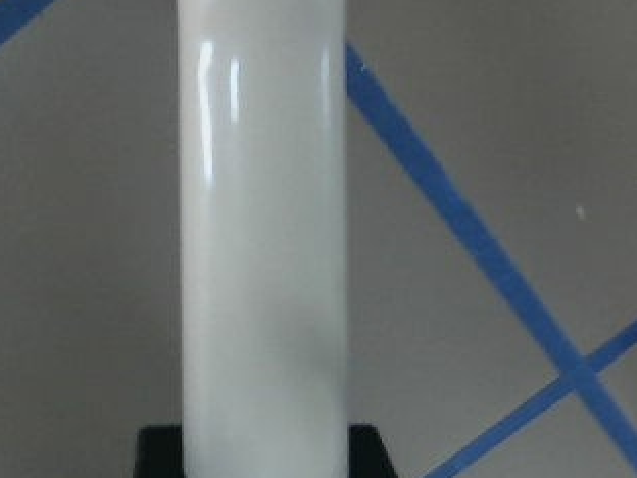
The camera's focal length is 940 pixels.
Measured in 3D, the distance from the point at <82, 284> to the point at <266, 301> is 16 centimetres.
The distance from the camera to the point at <190, 215> comes out to 14 centimetres.
Along the camera's viewing axis, the point at <82, 284> is 28 centimetres out.
The distance between the lens and the point at <266, 301> is 13 centimetres.
In camera coordinates, the point at <107, 188> has a depth of 27 centimetres.
